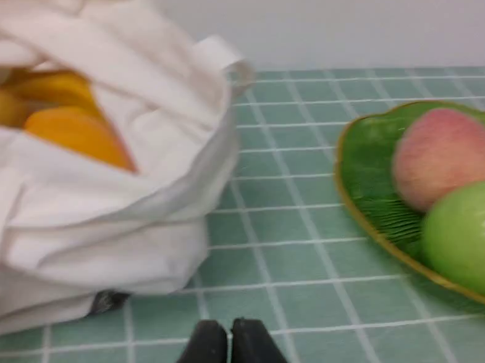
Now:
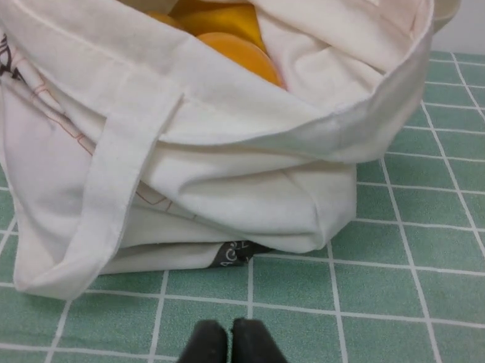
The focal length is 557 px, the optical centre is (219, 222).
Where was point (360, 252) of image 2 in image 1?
[221, 282]
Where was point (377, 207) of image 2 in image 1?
[232, 233]
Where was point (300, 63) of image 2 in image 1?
[137, 123]
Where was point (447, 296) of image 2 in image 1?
[297, 311]
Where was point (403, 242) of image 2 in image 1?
[258, 263]
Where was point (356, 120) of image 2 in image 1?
[184, 189]
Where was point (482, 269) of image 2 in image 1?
[326, 277]
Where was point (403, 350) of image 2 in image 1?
out of view
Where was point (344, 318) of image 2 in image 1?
hidden
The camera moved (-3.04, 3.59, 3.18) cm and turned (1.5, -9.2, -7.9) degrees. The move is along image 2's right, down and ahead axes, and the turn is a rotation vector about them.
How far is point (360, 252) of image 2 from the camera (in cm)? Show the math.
Match in image 1: (221, 282)
Lens distortion: small
Without the rotation = (221, 282) rotated by (-1.5, 9.2, 7.9) degrees = (302, 304)
Disparity in x = 302 - 360 = -58 px
Pixels from centre = 302 - 219 = 83 px
Depth = (focal length * move right - pixels from centre * move ahead) / disparity = (557 * (-3.04) - 83 * 3.18) / (-58) = (-1693.28 - 263.94) / (-58) = -1957.22 / (-58) = 33.7 cm
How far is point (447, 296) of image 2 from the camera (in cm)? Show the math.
Match in image 1: (297, 311)
Lens distortion: small
Without the rotation = (297, 311) rotated by (-1.5, 9.2, 7.9) degrees = (377, 346)
Disparity in x = 377 - 447 = -70 px
Pixels from centre = 377 - 219 = 158 px
Depth = (focal length * move right - pixels from centre * move ahead) / disparity = (557 * (-3.04) - 158 * 3.18) / (-70) = (-1693.28 - 502.44) / (-70) = -2195.72 / (-70) = 31.4 cm
